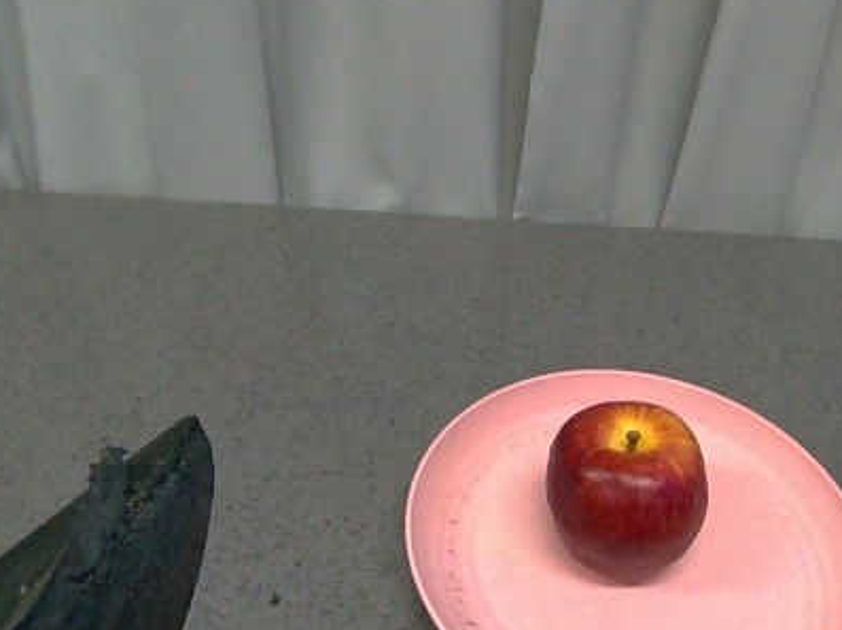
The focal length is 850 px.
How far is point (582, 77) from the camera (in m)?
0.65
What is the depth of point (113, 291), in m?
0.61
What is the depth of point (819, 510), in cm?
43.9
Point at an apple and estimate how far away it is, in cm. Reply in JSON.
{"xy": [628, 491], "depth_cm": 37.6}
